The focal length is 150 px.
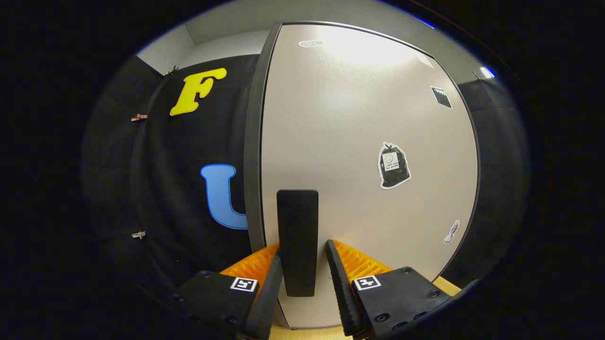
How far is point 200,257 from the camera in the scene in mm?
508

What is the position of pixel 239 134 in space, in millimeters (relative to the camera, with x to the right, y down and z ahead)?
(-264, -189, 557)

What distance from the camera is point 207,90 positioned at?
1.720ft

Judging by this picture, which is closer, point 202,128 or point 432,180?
point 432,180

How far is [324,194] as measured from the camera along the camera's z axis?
5.22 inches

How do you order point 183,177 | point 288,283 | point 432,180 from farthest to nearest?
point 183,177, point 432,180, point 288,283

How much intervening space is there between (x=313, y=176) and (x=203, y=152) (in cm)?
58.9

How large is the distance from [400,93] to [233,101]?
0.66 m

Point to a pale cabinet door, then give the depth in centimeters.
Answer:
(359, 141), 13.2 centimeters

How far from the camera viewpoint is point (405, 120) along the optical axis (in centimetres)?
13.6

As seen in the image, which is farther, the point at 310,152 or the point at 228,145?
the point at 228,145

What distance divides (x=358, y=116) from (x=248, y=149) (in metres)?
0.11

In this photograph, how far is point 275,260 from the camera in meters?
0.10

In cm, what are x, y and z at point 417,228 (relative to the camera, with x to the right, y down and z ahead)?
(14.0, 7.6, 14.7)

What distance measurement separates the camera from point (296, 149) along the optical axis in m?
0.13

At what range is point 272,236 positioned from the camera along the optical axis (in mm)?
132

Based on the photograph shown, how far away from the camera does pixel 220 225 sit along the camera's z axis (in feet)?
1.74

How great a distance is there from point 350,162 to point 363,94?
0.08 m
